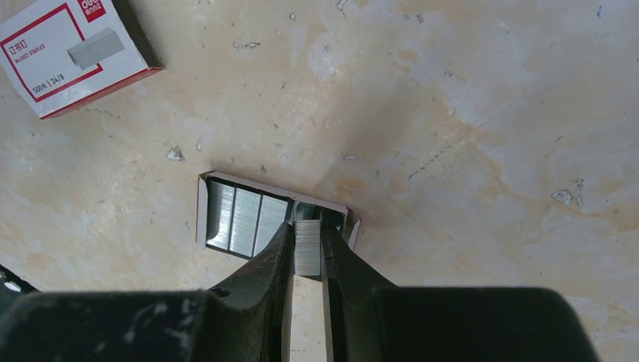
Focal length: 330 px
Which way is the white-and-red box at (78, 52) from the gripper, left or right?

left

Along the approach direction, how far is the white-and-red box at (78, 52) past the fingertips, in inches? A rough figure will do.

2

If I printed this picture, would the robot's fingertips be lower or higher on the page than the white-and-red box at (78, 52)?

lower

